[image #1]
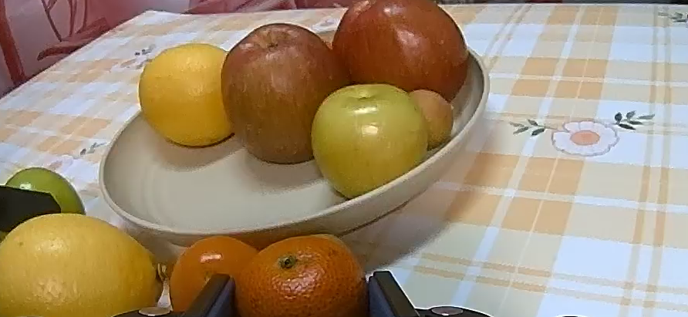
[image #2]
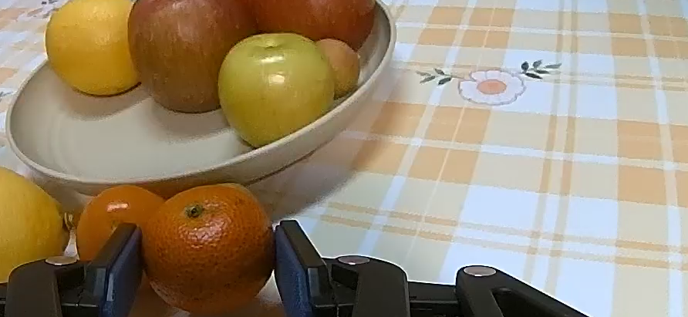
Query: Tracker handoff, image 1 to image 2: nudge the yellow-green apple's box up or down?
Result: up
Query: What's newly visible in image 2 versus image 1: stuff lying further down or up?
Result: down
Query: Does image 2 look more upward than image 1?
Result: no
